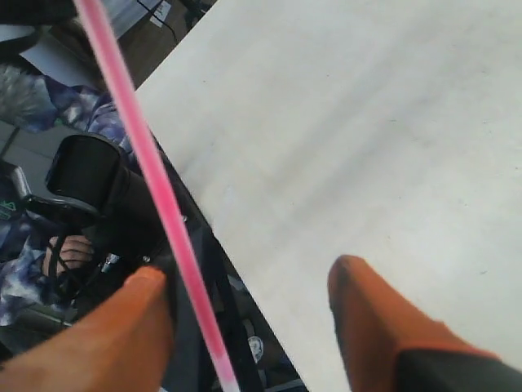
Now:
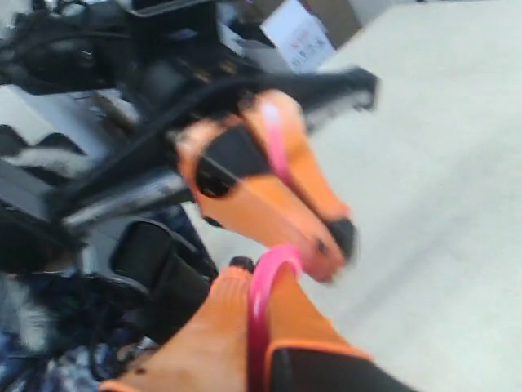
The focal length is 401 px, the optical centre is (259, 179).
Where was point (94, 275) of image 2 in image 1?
[30, 197]
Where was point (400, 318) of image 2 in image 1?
[358, 213]
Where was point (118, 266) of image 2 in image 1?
[57, 186]
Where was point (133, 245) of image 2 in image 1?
[71, 163]
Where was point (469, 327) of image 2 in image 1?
[427, 216]
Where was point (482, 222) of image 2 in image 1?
[448, 104]
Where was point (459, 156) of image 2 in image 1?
[428, 31]
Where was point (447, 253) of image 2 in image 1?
[409, 142]
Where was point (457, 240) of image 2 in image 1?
[421, 126]
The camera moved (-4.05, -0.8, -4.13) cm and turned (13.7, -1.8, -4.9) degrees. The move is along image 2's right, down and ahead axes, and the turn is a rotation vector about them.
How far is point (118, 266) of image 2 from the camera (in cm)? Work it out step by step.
In image 1: (57, 186)
Lens distortion: small
With the camera's turn undone = (57, 186) rotated by (-13.7, 1.8, 4.9) degrees = (63, 266)
Shift in x = 63 − 118 = -55 px
Pixels from centre = 63 − 259 = -196 px
Depth = (focal length × move right − pixels from centre × move ahead) ÷ shift = (401 × (-4.05) − (-196) × (-4.13)) ÷ (-55) = (-1624.05 − 809.48) ÷ (-55) = -2433.53 ÷ (-55) = 44.2 cm
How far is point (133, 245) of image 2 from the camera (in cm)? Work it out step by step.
In image 1: (71, 163)
Lens distortion: small
With the camera's turn undone = (71, 163) rotated by (-13.7, 1.8, 4.9) degrees = (82, 244)
Shift in x = 82 − 133 = -51 px
Pixels from centre = 82 − 259 = -177 px
Depth = (focal length × move right − pixels from centre × move ahead) ÷ shift = (401 × (-4.05) − (-177) × (-4.13)) ÷ (-51) = (-1624.05 − 731.01) ÷ (-51) = -2355.06 ÷ (-51) = 46.2 cm
